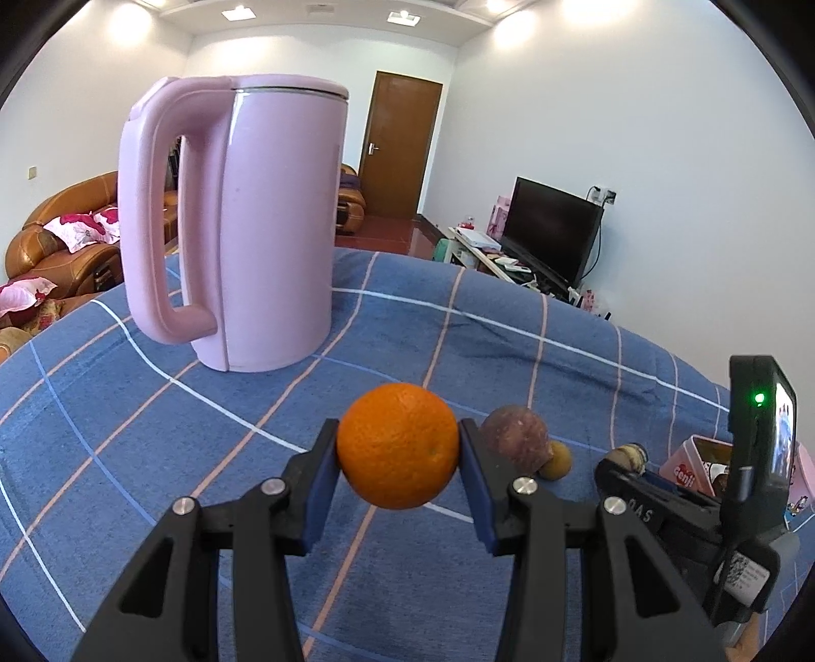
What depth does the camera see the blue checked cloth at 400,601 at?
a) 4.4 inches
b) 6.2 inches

a

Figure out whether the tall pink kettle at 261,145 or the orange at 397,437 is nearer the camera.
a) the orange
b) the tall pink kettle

a

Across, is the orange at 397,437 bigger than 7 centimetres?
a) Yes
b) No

b

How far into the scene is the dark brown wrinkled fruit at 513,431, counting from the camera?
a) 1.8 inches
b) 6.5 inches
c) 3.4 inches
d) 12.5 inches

b

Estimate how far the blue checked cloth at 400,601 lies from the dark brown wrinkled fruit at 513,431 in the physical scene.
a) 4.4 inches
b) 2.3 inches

a

